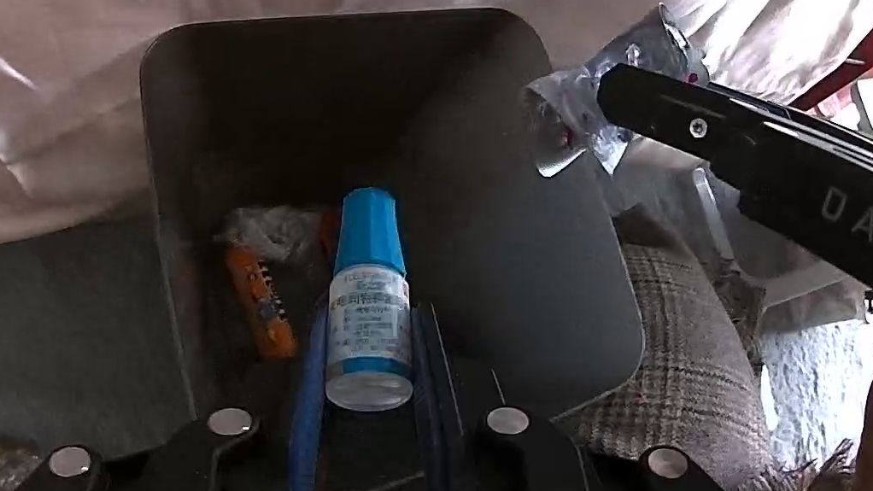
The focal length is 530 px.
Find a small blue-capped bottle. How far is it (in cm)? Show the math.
Position in the image: (368, 296)
Opposite edges: (329, 299), (408, 299)
Apparent size = 408 - 329 = 79 px
True size ≈ 1.8 cm
Distance = focal length · true size / apparent size = 530 · 1.8 / 79 = 12.1 cm
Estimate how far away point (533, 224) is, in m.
0.270
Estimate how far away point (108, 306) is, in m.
0.336
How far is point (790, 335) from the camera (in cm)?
53.2
